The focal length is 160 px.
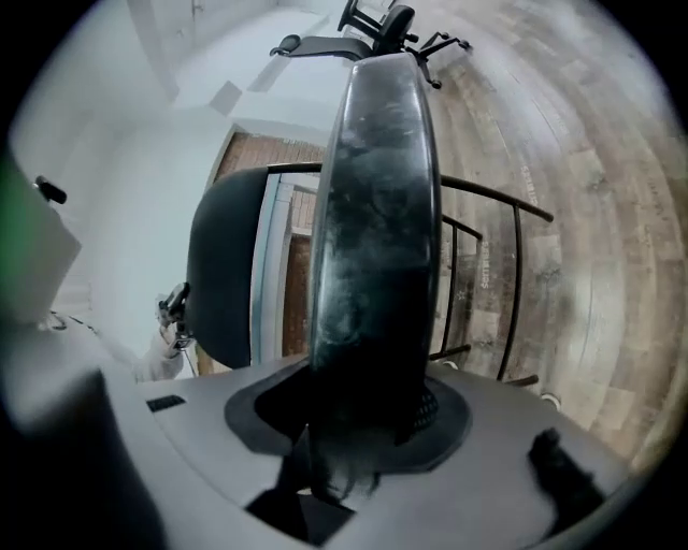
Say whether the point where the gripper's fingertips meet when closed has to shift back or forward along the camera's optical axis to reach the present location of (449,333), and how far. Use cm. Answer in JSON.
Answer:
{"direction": "forward", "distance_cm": 51.8}

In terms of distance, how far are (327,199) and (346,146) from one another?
29mm

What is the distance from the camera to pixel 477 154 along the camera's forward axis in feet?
1.64

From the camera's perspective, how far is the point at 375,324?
0.211 ft

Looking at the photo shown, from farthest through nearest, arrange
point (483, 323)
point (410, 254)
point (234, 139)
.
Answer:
point (234, 139) > point (483, 323) > point (410, 254)

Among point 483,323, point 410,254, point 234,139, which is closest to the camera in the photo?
point 410,254

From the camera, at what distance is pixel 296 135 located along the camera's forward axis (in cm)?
122.4

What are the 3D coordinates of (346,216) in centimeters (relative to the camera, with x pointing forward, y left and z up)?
(6.5, 0.0, 2.4)

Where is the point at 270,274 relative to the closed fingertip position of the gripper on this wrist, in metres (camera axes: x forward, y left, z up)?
(0.427, 0.259, 0.050)

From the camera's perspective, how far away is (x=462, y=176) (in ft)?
1.95

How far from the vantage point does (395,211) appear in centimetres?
6.3

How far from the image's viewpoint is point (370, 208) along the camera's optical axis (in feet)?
0.21

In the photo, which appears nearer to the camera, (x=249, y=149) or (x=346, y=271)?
(x=346, y=271)

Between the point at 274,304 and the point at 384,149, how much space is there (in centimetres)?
56.8

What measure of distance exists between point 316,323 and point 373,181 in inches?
2.60

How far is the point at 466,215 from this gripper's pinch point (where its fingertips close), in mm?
777

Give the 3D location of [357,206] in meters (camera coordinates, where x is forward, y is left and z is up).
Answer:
(0.064, -0.004, 0.028)

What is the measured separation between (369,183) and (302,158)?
5.459 feet

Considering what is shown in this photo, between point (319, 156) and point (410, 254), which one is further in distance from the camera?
point (319, 156)

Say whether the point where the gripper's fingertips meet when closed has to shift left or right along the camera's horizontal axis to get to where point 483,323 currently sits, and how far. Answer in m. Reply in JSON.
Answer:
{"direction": "right", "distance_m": 0.518}

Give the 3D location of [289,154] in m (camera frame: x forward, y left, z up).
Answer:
(1.261, 0.530, 1.108)

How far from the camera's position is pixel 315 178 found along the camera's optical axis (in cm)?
56.3

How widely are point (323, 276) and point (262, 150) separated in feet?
5.78

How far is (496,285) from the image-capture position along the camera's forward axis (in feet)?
1.51

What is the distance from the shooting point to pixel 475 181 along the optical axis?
530mm

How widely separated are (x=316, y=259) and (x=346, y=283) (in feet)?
0.05

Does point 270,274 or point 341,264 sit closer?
point 341,264
